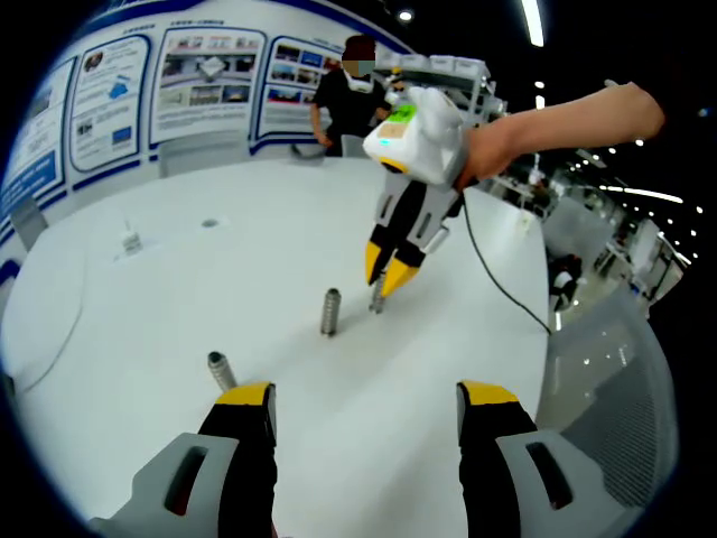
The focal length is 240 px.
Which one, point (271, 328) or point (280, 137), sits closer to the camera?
point (271, 328)

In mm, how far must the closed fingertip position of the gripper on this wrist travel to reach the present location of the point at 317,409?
91

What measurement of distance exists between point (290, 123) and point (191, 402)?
249.9cm

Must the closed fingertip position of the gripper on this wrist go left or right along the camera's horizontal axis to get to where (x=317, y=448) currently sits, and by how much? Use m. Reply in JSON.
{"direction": "left", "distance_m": 0.038}

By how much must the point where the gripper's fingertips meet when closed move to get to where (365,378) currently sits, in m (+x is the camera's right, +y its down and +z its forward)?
(0.000, 0.039, 0.095)

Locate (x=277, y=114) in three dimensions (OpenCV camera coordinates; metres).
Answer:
(-0.813, -1.523, 1.795)

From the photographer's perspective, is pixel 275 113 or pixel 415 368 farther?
pixel 275 113

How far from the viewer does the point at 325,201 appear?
0.58 metres

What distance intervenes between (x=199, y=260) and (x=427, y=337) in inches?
13.23

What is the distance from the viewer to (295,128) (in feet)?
6.67

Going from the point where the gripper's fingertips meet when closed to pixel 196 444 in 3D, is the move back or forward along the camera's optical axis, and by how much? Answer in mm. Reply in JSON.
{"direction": "back", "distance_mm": 75}

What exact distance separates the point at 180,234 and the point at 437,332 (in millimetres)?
455

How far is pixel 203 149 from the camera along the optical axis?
71.5cm

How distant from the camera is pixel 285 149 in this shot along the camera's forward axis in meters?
2.10

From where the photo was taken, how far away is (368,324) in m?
0.27

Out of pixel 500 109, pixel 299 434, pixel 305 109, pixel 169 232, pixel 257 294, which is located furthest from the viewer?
pixel 500 109

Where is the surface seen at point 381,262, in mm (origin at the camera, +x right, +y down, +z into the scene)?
(20, -13, 257)

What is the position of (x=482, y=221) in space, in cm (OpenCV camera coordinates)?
(42.1, -18.7, 74.8)

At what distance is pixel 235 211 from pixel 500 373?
1.820 feet

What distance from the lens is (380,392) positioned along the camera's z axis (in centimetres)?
20.0

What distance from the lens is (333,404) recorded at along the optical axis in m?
0.18

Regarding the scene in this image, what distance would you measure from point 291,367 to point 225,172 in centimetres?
83.5

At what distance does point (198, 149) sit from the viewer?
70.0cm

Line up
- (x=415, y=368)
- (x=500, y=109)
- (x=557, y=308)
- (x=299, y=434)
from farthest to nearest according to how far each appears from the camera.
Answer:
(x=500, y=109)
(x=557, y=308)
(x=415, y=368)
(x=299, y=434)

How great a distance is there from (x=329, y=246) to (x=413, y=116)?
27.7 cm

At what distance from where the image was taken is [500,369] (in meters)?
0.24
